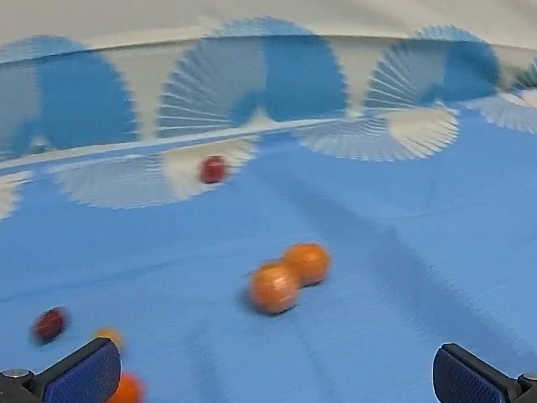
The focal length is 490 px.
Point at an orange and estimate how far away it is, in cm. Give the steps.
Position in the image: (275, 283)
Edge pixels: (274, 261), (274, 313)
Apparent size = 313 − 261 = 52 px
Physical size ≈ 4.1 cm
Depth = focal length × physical size ÷ apparent size = 490 × 4.1 ÷ 52 = 38.6 cm
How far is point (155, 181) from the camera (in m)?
0.550
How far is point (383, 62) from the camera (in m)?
0.677
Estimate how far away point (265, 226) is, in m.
0.472
